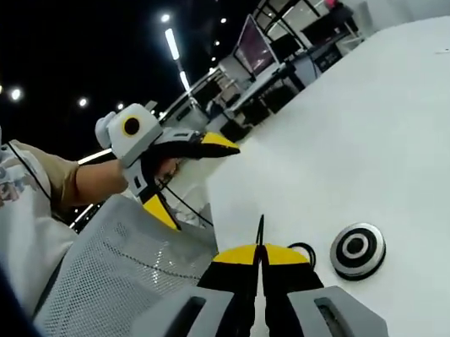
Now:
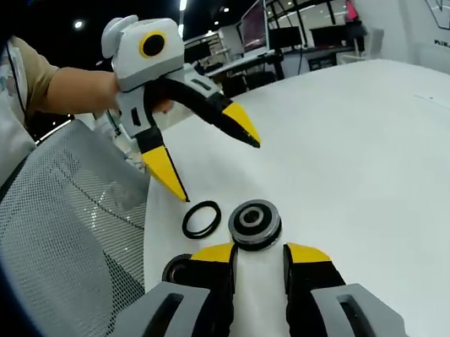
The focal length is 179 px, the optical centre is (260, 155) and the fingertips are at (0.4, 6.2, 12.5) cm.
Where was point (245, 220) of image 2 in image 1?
[348, 251]
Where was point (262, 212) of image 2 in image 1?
[364, 238]
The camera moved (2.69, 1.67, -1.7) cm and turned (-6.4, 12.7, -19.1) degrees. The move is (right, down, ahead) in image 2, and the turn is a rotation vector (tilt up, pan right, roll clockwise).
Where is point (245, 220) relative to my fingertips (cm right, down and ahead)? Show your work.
Same point in image 1: (348, 251)
Lens distortion: too large to triangulate
Depth by eye ~ 13.3 cm
Right of the camera ~ -1.2 cm
Down from the camera ~ 5.1 cm
From the fingertips = (right, down, depth) - fingertips = (-1.2, 5.1, 13.3) - (0.4, 6.2, 12.5) = (-1.6, -1.1, 0.8) cm
Would the fingertips close on that exact spot? maybe
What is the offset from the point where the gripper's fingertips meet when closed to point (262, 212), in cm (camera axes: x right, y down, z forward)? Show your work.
Same point in image 1: (364, 238)
Lens distortion: too large to triangulate
Depth by eye ~ 13.5 cm
Right of the camera ~ 0.1 cm
Down from the camera ~ 4.5 cm
From the fingertips = (right, down, depth) - fingertips = (0.1, 4.5, 13.5) - (0.4, 6.2, 12.5) = (-0.3, -1.7, 1.0) cm
Would the fingertips close on that exact spot? maybe
